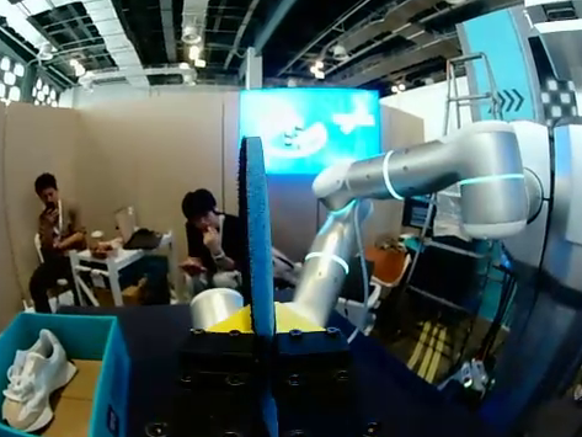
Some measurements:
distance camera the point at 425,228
Approx. 1.68 m.

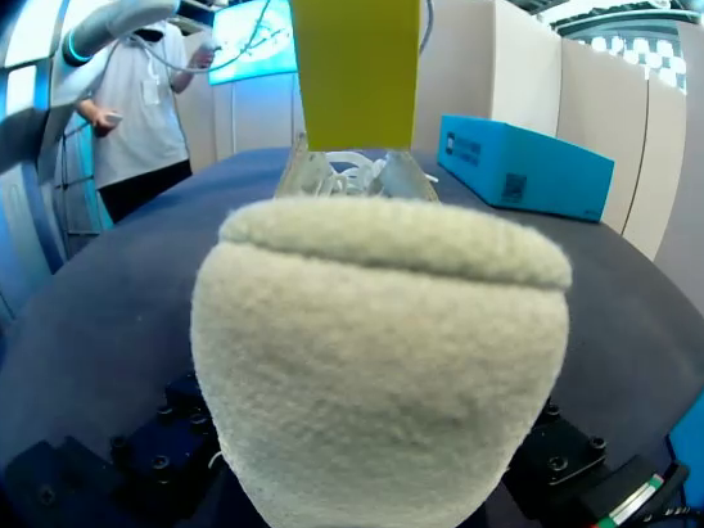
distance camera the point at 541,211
Approx. 0.39 m.

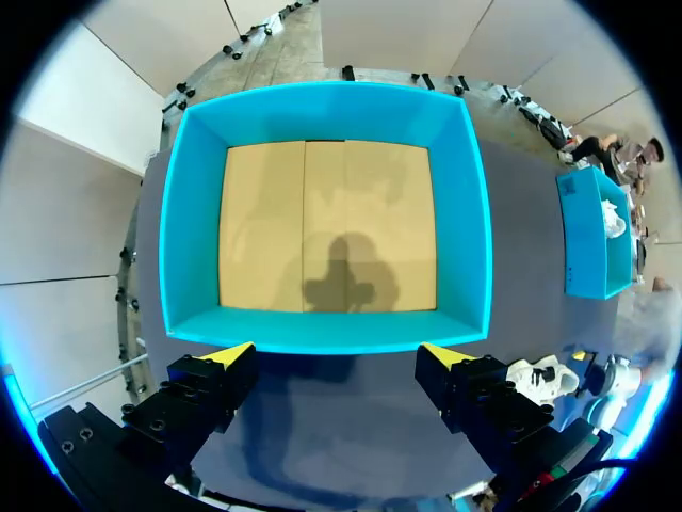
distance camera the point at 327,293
Approx. 0.34 m.

